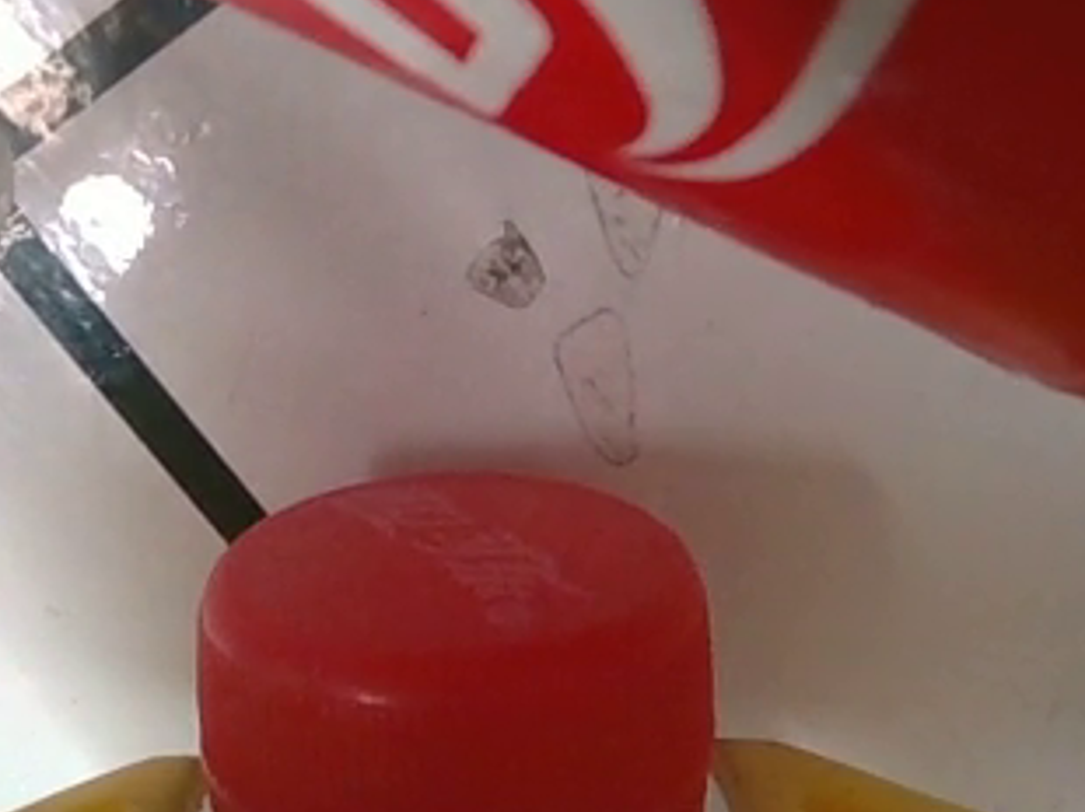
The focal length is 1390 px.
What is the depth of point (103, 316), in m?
0.095
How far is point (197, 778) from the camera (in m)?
0.086
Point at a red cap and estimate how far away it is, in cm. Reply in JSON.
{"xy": [453, 666], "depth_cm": 6.9}
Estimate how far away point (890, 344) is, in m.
0.092
